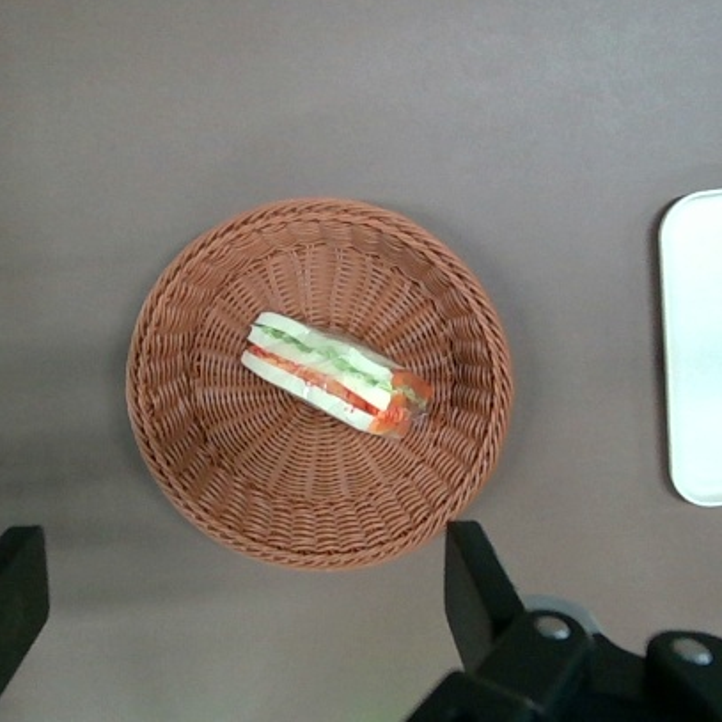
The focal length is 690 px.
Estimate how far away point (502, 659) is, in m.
0.099
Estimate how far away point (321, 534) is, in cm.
56.4
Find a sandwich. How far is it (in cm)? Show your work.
Location: (337, 373)
Edge pixels: (317, 409), (352, 343)
Size in pixels = sqrt((352 - 317)^2 + (409 - 343)^2) = 75 px
True size ≈ 5.1 cm
Distance = focal length * true size / size in pixels = 690 * 5.1 / 75 = 46.9 cm
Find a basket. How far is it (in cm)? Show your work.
Location: (224, 472)
Edge pixels: (126, 384), (513, 384)
Size in pixels = 513 - 126 = 387 px
True size ≈ 29.4 cm
Distance = focal length * true size / size in pixels = 690 * 29.4 / 387 = 52.4 cm
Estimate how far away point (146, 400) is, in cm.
52.9
